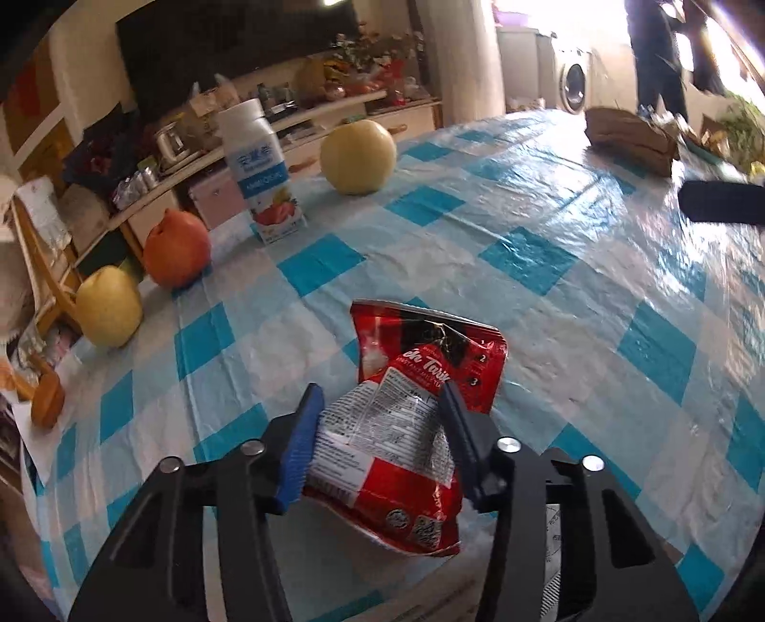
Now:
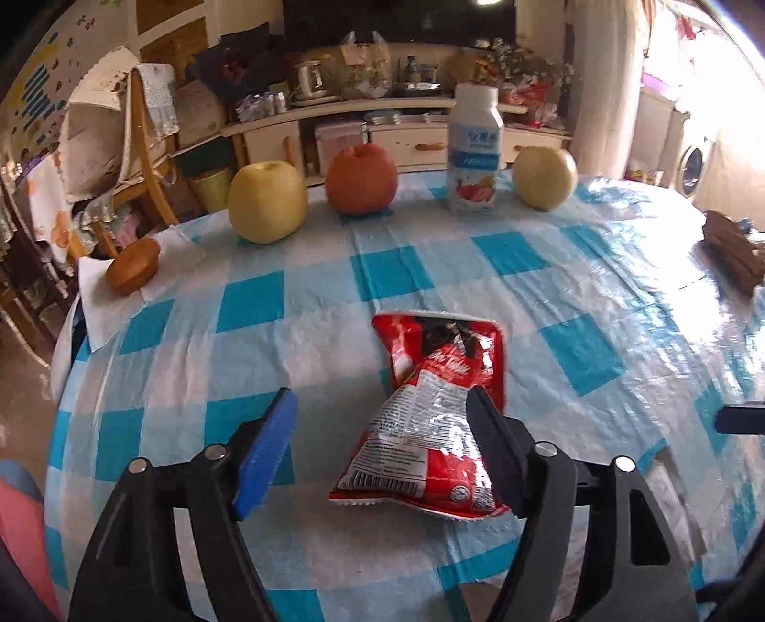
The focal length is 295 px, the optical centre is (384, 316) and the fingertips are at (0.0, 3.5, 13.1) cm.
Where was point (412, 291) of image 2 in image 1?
[216, 354]
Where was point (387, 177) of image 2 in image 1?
[194, 239]
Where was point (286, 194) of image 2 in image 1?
[113, 299]
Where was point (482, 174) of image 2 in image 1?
[272, 193]
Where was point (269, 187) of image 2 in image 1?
[100, 299]
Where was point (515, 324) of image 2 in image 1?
[313, 353]
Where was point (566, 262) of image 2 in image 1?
[390, 244]
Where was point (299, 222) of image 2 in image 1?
[138, 316]
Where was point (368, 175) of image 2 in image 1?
[177, 246]
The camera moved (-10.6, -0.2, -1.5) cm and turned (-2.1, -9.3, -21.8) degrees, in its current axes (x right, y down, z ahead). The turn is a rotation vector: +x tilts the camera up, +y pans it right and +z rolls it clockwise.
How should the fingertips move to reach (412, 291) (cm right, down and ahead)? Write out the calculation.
Match in image 1: (216, 354)
Lens distortion: too large to triangulate
Estimated depth ≈ 21.0 cm
Right of the camera = (x - centre x) × depth / focal length = (412 - 384) × 21.0 / 295 = 2.0 cm
Down from the camera = (y - centre y) × depth / focal length = (291 - 316) × 21.0 / 295 = -1.8 cm
Offset = (right, down, depth) - fingertips = (2.0, -1.8, 21.0) - (0.0, 3.5, 13.1) = (2.0, -5.3, 7.9) cm
Between the fingers? no
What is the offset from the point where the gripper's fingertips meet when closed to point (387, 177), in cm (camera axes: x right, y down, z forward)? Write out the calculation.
Match in image 1: (194, 239)
Lens distortion: too large to triangulate
Estimated depth ≈ 26.0 cm
Right of the camera ≈ 0.2 cm
Down from the camera ≈ -13.3 cm
Offset = (right, down, depth) - fingertips = (0.2, -13.3, 26.0) - (0.0, 3.5, 13.1) = (0.2, -16.8, 12.9) cm
Between the fingers? no
